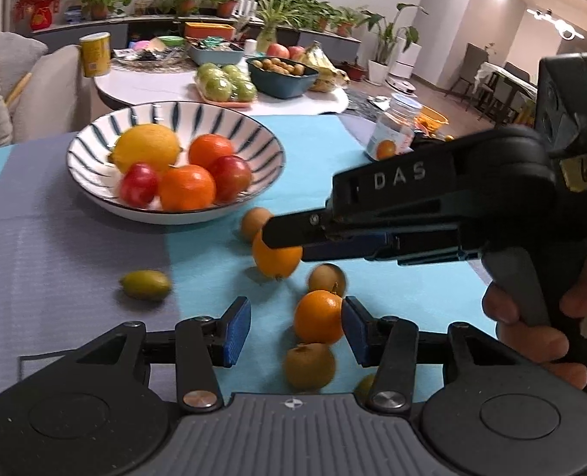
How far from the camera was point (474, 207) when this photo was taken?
0.344ft

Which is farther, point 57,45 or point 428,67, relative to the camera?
point 428,67

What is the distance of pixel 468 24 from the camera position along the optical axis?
3.176 metres

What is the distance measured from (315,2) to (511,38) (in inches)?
152.63

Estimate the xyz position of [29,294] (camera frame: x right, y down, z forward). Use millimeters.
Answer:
(-161, 36, 145)

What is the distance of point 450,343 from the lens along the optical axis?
0.081 meters

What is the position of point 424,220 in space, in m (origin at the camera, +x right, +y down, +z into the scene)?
(0.052, -0.007, 0.122)

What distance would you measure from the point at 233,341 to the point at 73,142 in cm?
21.3

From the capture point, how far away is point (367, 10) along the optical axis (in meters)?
2.550

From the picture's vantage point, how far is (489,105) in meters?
3.515

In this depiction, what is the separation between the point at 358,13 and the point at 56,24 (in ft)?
8.525

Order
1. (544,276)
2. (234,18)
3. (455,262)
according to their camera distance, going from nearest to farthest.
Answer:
(544,276) → (455,262) → (234,18)

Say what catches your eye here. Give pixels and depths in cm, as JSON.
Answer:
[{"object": "small green fruit", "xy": [146, 284], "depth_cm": 16.6}, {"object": "desk", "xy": [56, 243], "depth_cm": 17.8}]

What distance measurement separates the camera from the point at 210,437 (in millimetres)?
49

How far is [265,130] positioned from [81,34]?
6.901 feet

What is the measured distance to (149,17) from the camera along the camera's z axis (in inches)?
64.14

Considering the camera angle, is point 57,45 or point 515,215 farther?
point 57,45

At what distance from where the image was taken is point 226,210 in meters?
0.199
